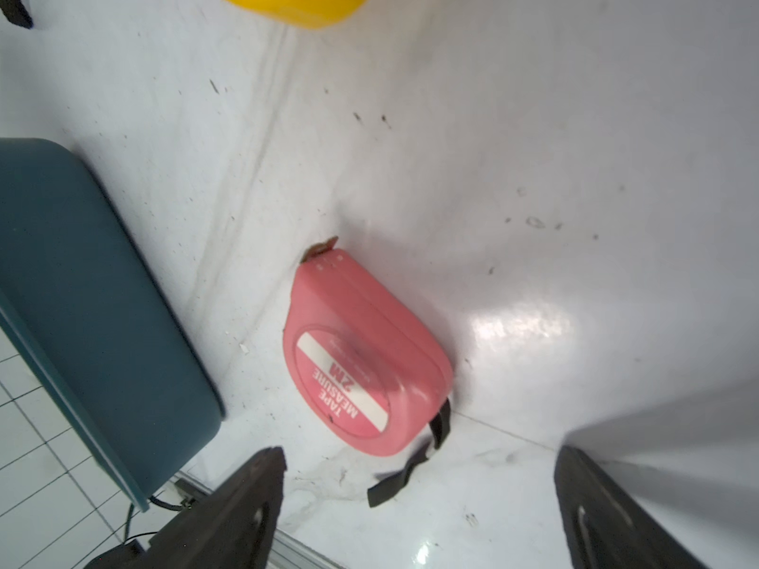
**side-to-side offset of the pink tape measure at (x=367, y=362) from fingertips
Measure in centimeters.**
left 1.6 cm

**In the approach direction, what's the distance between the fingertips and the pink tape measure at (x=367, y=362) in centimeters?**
1.4 cm

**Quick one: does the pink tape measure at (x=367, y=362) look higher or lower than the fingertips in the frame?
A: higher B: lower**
A

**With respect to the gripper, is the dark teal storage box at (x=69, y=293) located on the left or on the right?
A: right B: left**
B

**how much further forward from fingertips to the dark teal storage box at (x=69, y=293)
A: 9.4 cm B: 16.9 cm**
A

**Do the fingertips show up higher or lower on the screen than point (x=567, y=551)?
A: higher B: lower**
A

